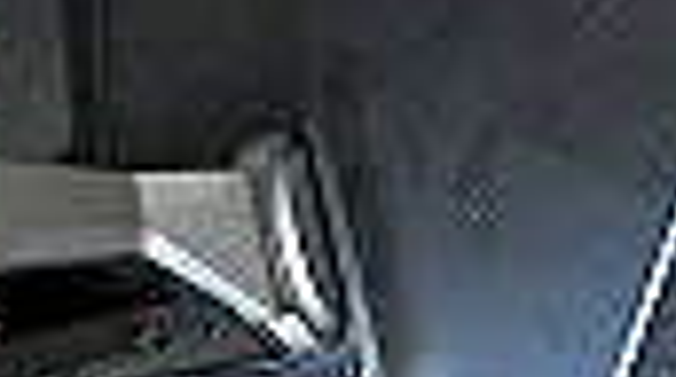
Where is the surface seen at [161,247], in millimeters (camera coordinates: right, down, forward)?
(-72, 24, 272)

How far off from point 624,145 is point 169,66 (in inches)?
12.43

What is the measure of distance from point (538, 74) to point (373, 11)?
0.108m

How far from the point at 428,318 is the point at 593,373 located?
0.089 meters

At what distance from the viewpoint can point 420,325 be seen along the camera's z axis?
396 millimetres

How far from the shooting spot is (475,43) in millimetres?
414

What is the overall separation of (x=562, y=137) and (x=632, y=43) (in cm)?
6.1

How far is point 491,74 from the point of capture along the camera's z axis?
0.408m

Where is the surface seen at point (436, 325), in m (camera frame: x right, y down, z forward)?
(0.055, 0.078, 0.394)

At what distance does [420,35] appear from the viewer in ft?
1.392

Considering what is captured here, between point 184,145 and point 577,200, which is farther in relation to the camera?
point 184,145

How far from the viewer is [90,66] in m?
0.525

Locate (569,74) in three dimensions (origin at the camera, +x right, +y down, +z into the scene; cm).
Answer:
(12.6, -6.2, 39.5)

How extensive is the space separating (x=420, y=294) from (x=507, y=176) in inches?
3.24

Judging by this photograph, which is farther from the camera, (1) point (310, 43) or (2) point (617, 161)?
(1) point (310, 43)

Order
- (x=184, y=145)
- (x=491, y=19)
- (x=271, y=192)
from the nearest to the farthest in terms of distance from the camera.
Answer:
(x=271, y=192) < (x=491, y=19) < (x=184, y=145)

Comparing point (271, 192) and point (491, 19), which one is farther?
point (491, 19)

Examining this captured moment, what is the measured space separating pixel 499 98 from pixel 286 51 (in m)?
0.155

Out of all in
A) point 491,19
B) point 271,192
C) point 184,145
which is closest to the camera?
point 271,192

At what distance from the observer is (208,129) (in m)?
0.489

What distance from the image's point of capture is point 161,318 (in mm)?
271

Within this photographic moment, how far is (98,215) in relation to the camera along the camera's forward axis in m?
0.240

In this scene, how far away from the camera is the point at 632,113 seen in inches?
15.07
